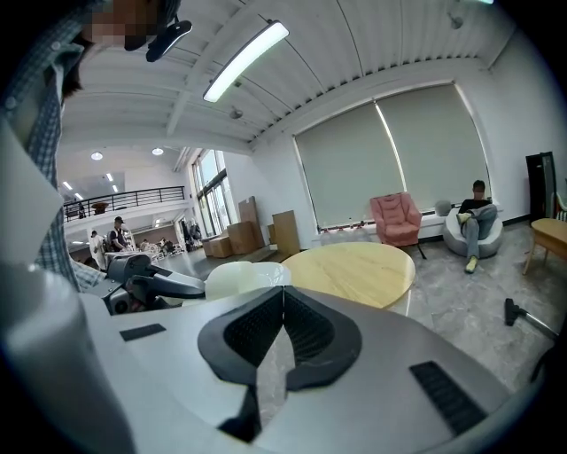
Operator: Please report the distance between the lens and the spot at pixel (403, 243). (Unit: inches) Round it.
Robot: 51 in
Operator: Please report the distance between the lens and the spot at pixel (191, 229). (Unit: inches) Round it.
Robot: 213 in
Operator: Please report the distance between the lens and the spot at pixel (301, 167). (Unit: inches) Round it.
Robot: 101 in
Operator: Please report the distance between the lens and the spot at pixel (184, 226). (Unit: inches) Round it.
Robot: 210 in
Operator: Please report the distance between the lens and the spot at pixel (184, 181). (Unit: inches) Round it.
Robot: 240 in
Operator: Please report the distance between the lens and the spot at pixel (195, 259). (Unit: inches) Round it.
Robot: 130 in
